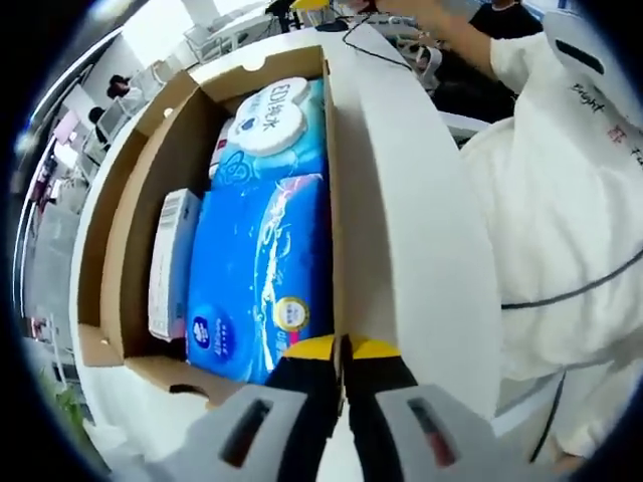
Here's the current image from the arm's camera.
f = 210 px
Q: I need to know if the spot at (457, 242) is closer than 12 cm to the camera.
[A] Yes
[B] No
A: B
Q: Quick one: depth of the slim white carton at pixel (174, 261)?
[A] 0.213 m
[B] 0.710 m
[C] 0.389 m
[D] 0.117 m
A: D
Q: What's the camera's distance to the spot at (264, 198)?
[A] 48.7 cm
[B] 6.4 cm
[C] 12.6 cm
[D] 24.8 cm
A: C
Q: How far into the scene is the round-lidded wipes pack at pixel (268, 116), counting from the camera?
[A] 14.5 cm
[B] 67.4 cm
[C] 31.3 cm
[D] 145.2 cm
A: A
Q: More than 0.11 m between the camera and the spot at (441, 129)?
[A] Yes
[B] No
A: A
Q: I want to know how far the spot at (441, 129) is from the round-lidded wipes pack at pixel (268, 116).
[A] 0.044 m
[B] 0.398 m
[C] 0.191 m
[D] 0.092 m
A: C
